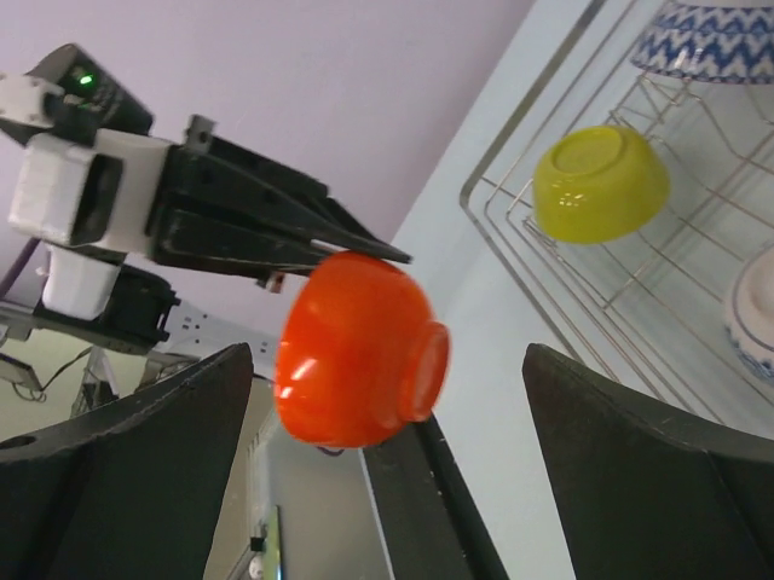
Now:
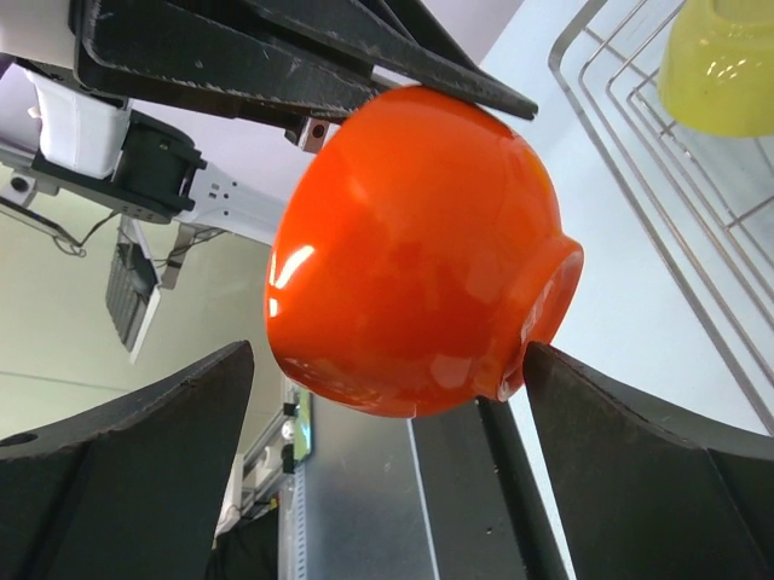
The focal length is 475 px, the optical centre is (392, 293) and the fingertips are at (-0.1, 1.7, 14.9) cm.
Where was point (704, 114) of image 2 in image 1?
[567, 231]
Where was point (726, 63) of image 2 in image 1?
[570, 197]
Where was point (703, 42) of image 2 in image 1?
[554, 186]
